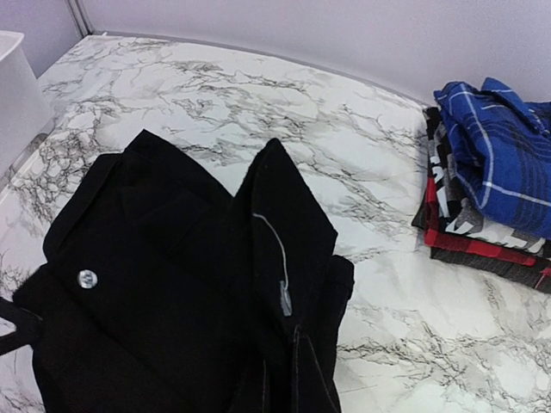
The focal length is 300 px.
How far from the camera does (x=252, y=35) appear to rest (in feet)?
1.562

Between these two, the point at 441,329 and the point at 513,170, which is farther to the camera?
the point at 441,329

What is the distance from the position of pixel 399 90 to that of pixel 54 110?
1.998 feet

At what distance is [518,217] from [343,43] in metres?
0.371

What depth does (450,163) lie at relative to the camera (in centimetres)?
26.4

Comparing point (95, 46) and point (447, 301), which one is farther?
point (95, 46)

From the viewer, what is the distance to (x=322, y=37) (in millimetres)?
427

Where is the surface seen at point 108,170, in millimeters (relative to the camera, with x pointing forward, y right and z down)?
(334, -201, -42)

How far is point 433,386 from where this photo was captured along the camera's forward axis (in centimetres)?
22.6

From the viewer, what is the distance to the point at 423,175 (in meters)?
0.349

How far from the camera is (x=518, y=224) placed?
0.179m

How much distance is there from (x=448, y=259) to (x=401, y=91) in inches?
11.82

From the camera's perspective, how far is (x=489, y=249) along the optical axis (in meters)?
0.243

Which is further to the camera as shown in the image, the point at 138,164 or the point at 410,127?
the point at 410,127

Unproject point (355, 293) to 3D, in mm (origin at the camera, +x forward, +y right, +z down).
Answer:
(277, 87, 89)

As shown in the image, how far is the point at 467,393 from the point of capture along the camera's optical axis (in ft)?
0.711

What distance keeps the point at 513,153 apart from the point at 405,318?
187mm

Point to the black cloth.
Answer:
(172, 284)
